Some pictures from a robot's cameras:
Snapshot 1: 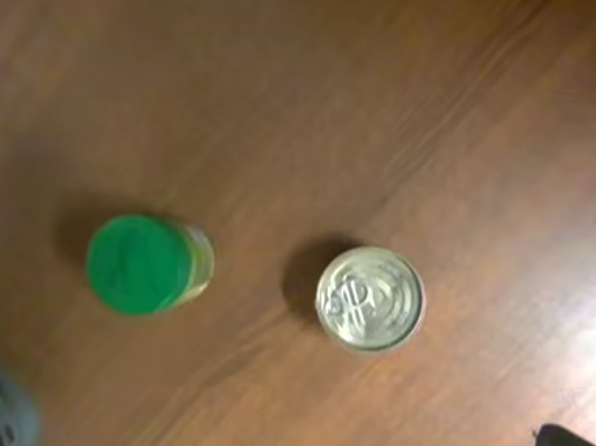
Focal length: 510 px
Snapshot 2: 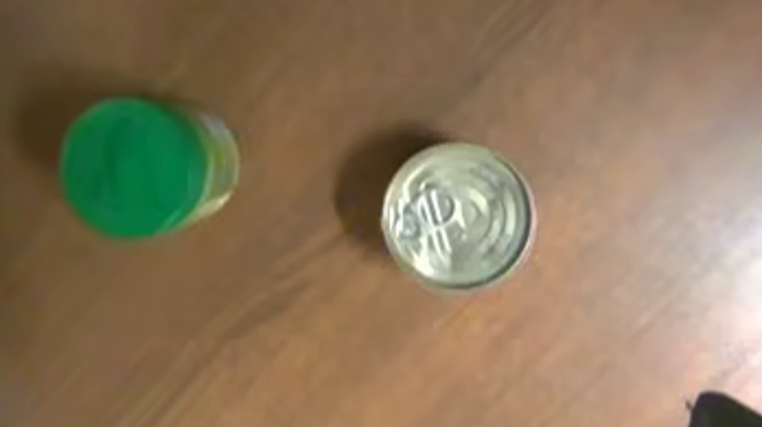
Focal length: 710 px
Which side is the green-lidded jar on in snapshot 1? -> left
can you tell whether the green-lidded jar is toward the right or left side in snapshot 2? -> left
